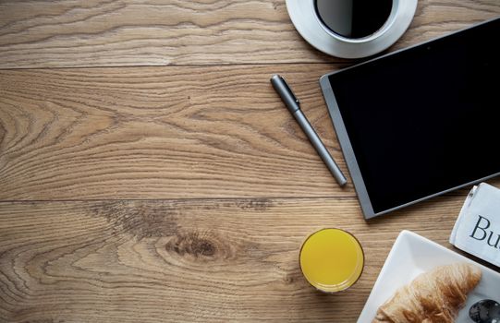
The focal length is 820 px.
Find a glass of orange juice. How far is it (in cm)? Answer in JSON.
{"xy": [332, 259], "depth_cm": 90.6}
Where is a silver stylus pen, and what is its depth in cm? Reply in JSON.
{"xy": [306, 126], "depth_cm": 90.6}
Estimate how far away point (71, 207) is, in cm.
93.1
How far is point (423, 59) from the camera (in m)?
0.896
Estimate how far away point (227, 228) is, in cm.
92.0
